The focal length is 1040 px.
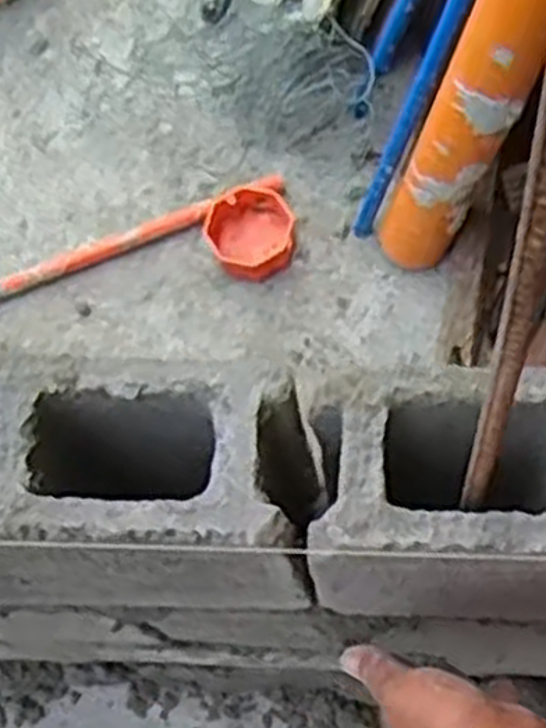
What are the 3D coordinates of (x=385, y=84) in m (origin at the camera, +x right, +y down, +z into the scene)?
(0.143, -0.347, 1.343)

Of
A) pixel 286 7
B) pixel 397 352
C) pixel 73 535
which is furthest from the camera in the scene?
pixel 286 7

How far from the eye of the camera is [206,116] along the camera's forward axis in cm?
143.6

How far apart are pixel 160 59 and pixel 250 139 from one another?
7.37 inches

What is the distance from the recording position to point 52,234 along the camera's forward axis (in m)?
1.407

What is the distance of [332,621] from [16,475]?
252 mm

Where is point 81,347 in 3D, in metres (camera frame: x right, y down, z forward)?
(-0.237, -0.018, 1.330)

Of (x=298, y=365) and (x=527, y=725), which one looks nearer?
(x=527, y=725)

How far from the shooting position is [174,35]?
4.916 feet

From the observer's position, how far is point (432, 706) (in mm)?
528

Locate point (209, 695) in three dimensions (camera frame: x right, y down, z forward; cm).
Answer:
(-7.2, 37.3, 114.0)

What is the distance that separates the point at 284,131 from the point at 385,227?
0.677 feet

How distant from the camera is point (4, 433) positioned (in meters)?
0.526

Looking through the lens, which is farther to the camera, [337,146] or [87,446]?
[337,146]

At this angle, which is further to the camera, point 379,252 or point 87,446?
point 379,252

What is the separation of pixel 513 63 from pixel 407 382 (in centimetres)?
56.0

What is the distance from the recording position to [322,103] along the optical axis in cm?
138.4

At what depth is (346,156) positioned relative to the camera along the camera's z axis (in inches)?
54.97

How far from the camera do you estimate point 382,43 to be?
1.324 m

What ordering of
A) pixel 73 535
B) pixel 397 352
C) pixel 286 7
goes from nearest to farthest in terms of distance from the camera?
pixel 73 535 < pixel 397 352 < pixel 286 7

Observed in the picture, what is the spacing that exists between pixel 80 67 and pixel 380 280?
0.529m

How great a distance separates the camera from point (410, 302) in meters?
1.311

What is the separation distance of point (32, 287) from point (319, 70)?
0.449 meters
